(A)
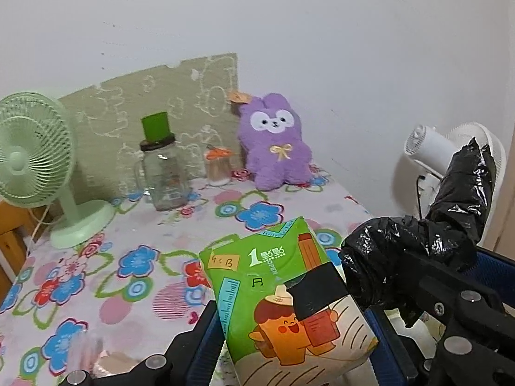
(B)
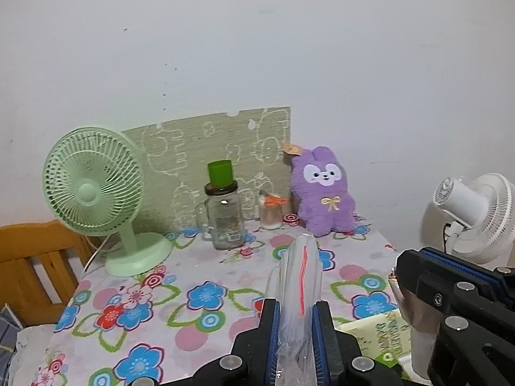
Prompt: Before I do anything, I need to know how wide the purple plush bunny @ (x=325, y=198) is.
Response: approx. 12cm

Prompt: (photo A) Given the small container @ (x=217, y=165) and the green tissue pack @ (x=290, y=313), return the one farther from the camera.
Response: the small container

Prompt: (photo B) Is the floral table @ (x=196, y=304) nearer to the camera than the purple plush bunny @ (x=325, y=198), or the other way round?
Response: the floral table

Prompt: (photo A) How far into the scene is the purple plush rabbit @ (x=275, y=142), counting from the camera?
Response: approx. 54cm

